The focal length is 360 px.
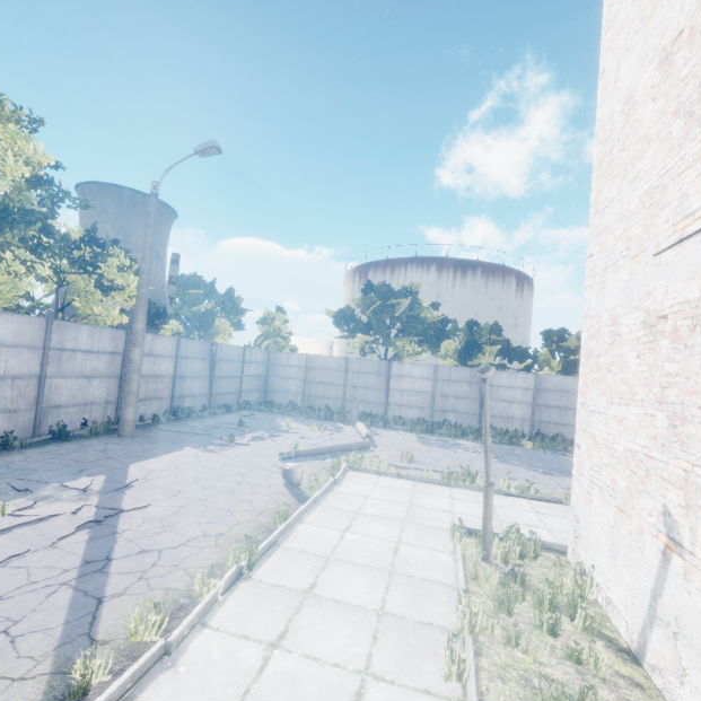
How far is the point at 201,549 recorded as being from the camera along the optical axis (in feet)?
18.9

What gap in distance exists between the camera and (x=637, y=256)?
4.99 m

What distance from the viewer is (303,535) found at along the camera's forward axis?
256 inches

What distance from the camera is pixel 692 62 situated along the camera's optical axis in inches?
163

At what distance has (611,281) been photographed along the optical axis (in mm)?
5735

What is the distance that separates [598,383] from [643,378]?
53.1 inches

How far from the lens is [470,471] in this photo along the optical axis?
36.9 ft

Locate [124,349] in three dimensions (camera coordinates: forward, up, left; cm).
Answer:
(1399, 4, 871)

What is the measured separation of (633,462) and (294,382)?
2191cm

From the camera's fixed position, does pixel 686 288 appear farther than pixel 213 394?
No

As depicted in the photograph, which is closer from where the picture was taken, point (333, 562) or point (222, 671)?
point (222, 671)

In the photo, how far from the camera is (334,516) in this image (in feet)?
24.5

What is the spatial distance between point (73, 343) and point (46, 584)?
383 inches

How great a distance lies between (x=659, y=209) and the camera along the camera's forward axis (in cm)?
454

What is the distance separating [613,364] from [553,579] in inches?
133

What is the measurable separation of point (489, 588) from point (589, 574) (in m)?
1.62

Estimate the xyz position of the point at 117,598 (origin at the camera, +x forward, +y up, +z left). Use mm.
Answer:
(4448, -3061, 2863)

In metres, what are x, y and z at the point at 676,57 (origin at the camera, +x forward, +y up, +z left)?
(4.45, 3.62, -4.02)

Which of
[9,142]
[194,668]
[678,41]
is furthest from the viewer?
[9,142]

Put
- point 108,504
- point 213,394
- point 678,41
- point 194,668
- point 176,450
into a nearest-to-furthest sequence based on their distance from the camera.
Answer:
point 194,668 → point 678,41 → point 108,504 → point 176,450 → point 213,394

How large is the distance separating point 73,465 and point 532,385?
70.6 ft

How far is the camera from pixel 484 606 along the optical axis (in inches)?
194

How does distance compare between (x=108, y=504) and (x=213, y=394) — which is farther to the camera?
(x=213, y=394)
